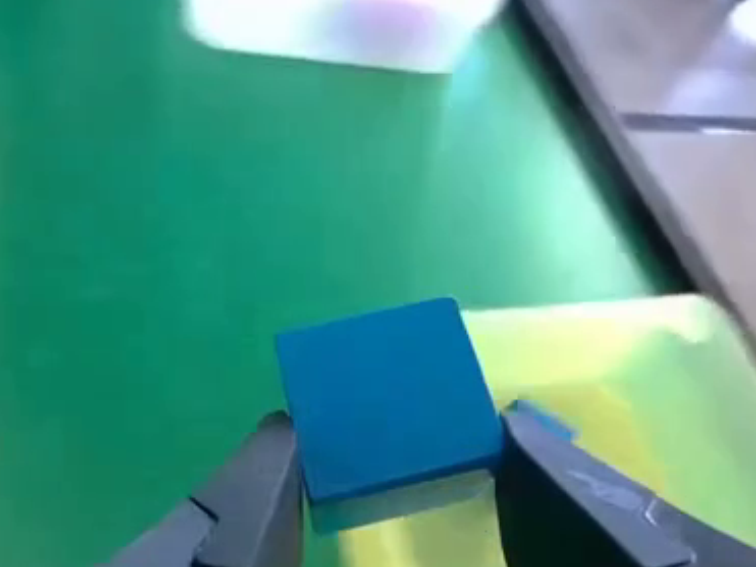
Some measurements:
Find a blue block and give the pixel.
(390, 402)
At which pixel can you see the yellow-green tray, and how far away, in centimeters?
(693, 433), 30.0 cm
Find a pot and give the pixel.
not in the image
